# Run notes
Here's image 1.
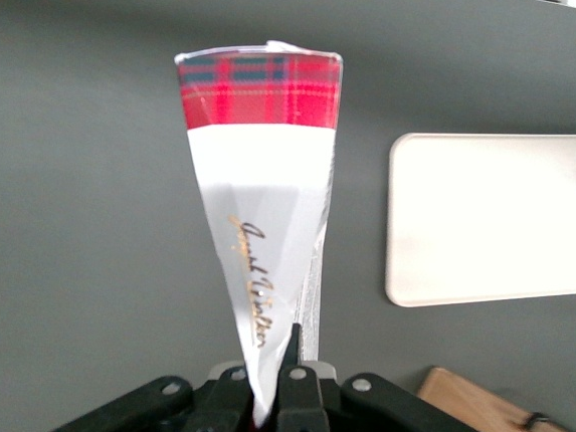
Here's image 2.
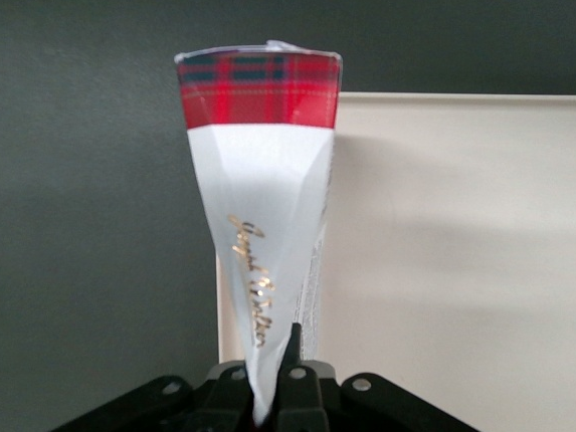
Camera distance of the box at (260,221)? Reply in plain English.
Along the camera's viewing axis, the box at (260,221) is 0.098 m out.
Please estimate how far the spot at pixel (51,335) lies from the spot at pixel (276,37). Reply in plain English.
The distance separating the spot at pixel (51,335) and the spot at pixel (276,37) is roughly 0.264 m.
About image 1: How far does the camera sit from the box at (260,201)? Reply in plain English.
The photo places the box at (260,201) at a depth of 0.100 m.
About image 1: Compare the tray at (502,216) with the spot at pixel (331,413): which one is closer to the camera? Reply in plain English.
For the tray at (502,216) versus the spot at pixel (331,413), closer to the camera is the spot at pixel (331,413).
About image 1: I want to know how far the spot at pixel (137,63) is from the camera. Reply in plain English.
The distance from the camera to the spot at pixel (137,63) comes out to 0.506 m.
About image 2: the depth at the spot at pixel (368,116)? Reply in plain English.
The range from the camera to the spot at pixel (368,116) is 0.265 m.
